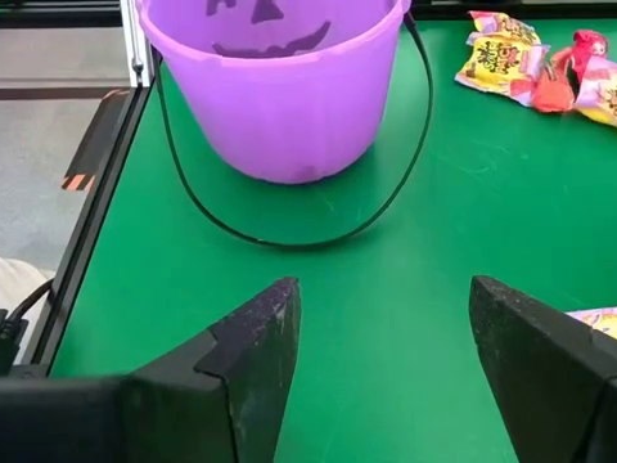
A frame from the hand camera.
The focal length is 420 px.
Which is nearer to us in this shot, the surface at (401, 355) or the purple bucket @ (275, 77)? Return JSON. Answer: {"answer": "purple bucket @ (275, 77)"}
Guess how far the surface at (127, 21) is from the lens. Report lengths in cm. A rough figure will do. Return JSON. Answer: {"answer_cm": 42}
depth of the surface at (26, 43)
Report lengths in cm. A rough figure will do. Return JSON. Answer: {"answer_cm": 194}
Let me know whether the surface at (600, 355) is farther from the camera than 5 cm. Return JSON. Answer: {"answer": true}
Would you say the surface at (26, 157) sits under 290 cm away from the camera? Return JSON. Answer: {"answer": true}
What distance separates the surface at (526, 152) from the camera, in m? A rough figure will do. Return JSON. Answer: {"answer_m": 0.35}
